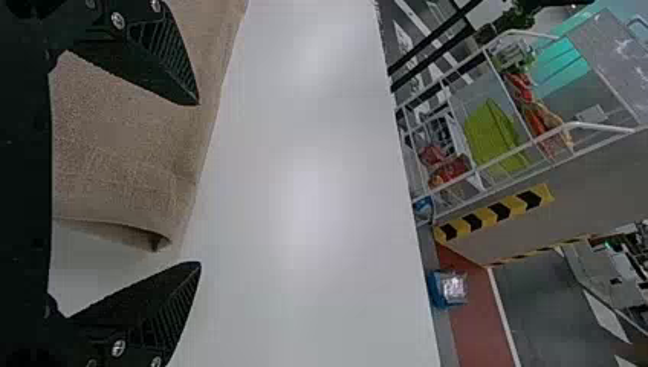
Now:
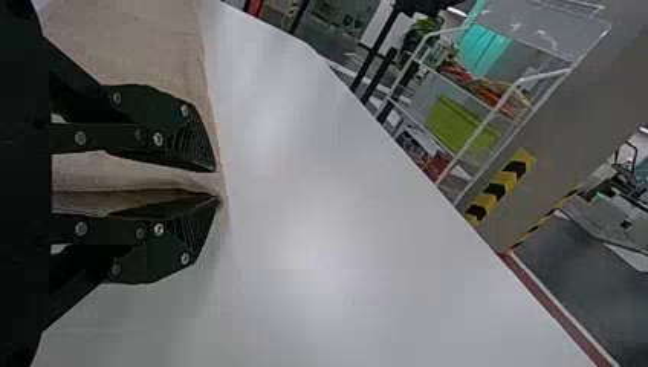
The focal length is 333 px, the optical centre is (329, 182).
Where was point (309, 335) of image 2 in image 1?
out of view
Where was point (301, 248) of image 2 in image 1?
[238, 281]
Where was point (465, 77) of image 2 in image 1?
[524, 93]
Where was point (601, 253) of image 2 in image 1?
[575, 297]
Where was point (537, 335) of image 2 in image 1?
out of view
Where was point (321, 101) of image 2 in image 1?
[347, 96]
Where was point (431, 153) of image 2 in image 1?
[457, 152]
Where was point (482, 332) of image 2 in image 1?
out of view
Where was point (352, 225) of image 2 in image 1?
[301, 261]
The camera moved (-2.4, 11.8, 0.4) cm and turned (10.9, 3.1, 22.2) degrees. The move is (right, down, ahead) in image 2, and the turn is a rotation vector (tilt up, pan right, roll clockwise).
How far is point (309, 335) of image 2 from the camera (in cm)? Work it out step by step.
Same point in image 1: out of view, so can't triangulate
Depth ~ 20.7 cm
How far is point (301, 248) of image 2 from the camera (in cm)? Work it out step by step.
Same point in image 1: (238, 281)
Lens distortion: small
With the camera's turn undone = (238, 281) rotated by (-10.9, -3.1, -22.2) degrees = (272, 390)
Parallax in y = 390 - 248 = 142 px
Pixels from centre = 390 - 182 = 208 px
Depth = (focal length * move down - pixels from centre * move ahead) / parallax = (333 * 11.8 - 208 * 0.4) / 142 = (3929.4 - 83.2) / 142 = 3846.2 / 142 = 27.1 cm
